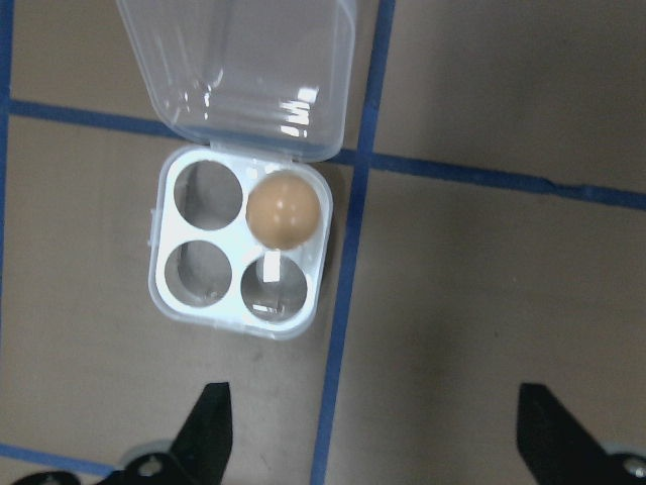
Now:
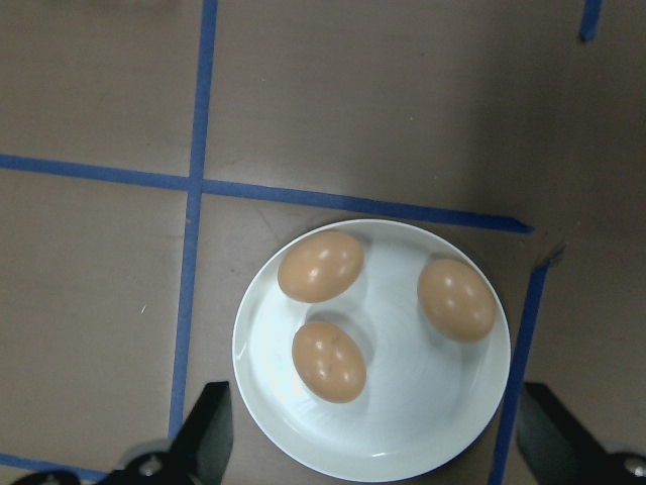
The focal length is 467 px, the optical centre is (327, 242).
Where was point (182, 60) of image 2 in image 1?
[305, 394]
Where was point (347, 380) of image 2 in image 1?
out of view
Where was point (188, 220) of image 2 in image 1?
out of view
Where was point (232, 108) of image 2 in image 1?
[352, 440]
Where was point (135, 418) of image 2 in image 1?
out of view
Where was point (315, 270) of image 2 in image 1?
out of view
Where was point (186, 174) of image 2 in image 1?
out of view
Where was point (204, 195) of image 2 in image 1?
out of view
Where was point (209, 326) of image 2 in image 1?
out of view
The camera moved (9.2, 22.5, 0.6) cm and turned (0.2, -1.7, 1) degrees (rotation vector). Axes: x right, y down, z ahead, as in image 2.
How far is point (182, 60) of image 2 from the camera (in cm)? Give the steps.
Match in image 1: (305, 394)
Lens distortion: small
Corrected for the turn = (305, 394) rotated by (-0.2, 1.7, -1) degrees = (322, 396)
Shift in y = 396 - 60 = 336 px
Pixels from centre = 396 - 242 = 154 px
Depth = (focal length × move down - pixels from centre × move ahead) / shift = (467 × 22.5 - 154 × 0.6) / 336 = (10507.5 - 92.4) / 336 = 10415.1 / 336 = 31.0 cm
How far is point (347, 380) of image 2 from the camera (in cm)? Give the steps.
Match in image 1: out of view, so can't triangulate
Estimated depth ≈ 29.4 cm
